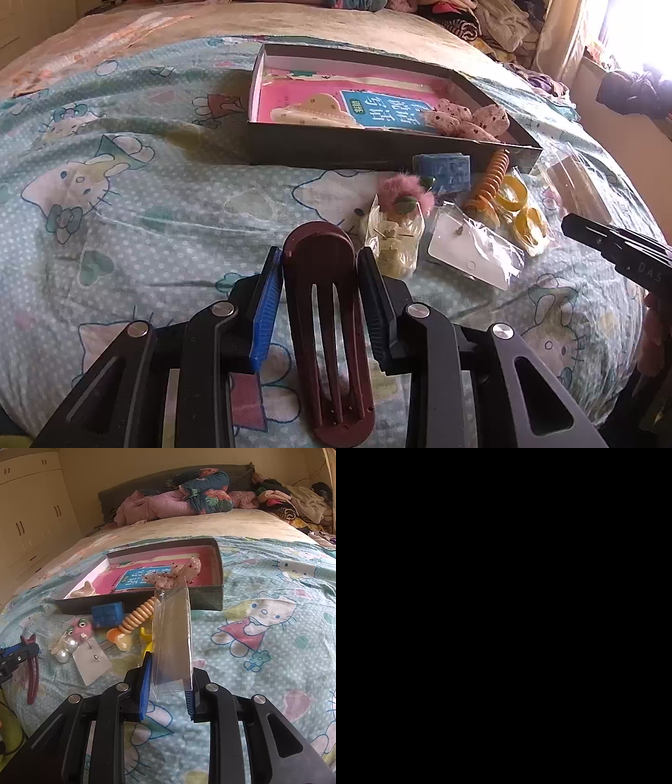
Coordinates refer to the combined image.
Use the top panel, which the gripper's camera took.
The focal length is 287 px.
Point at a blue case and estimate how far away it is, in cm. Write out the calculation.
Position in the image: (442, 171)
Edge pixels: (440, 153), (441, 197)
Size in pixels = sqrt((441 - 440)^2 + (197 - 153)^2) = 44 px
Actual size: about 3.2 cm
Distance from the camera = focal length * actual size / size in pixels = 287 * 3.2 / 44 = 20.9 cm
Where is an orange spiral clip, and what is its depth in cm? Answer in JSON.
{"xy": [489, 185], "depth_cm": 20.0}
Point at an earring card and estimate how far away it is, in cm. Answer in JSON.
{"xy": [473, 256], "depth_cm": 16.4}
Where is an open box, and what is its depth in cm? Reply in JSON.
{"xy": [366, 152], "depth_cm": 21.0}
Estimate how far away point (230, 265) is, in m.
0.148
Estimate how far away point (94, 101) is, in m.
0.266
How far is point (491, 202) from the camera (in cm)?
21.0
